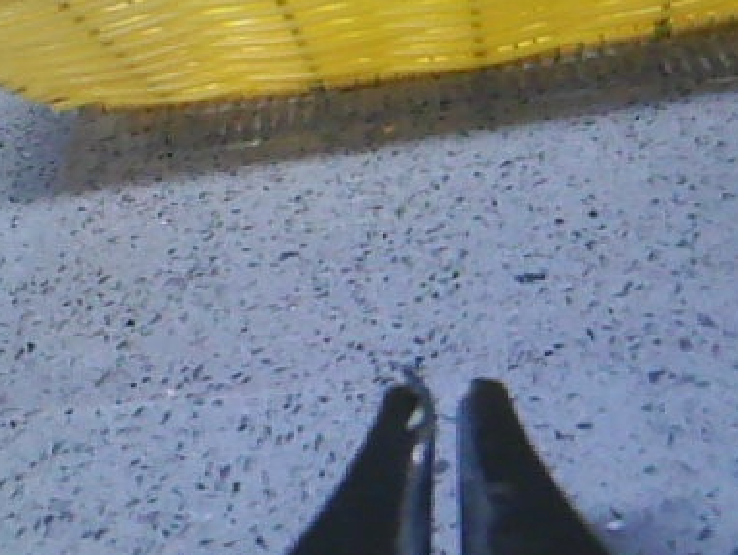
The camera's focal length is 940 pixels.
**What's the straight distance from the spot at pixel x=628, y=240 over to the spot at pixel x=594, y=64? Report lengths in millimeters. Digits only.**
68

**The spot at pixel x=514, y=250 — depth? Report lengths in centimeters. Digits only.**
19.8

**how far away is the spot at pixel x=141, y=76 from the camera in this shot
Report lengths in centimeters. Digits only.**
23.6

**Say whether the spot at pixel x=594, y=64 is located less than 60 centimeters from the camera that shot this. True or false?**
True

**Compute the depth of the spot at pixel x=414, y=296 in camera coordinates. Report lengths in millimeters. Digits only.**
194

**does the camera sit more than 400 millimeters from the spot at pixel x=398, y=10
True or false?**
False

